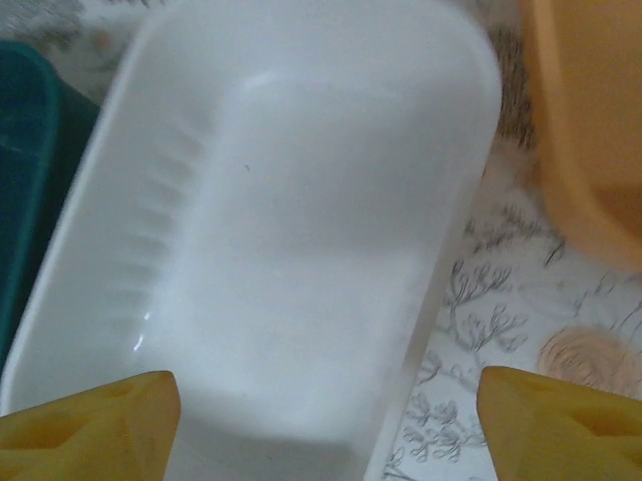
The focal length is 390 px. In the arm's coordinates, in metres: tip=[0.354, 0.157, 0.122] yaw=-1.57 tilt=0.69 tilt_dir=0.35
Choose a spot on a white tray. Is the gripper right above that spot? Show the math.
White tray: pixel (301, 220)
Going straight down, the gripper lands at: (385, 353)
Offset right in the picture ≈ -0.042 m
Offset up in the picture ≈ 0.070 m
Picture right, in the arm's axes = (cos(yaw), sin(yaw)) = (cos(-1.57), sin(-1.57)) = (0.001, -1.000)
Picture up, in the arm's axes = (-sin(yaw), cos(yaw)) = (1.000, 0.001)
Move = offset right × picture right + offset up × picture up = -0.042 × (0.001, -1.000) + 0.070 × (1.000, 0.001) = (0.070, 0.042) m
New position = tip + move = (0.354, 0.157) + (0.070, 0.042) = (0.424, 0.199) m
Length of the move = √(0.070² + 0.042²) = 0.082 m
Lined up (within 0.02 m)? 0.082 ≥ 0.02, so no
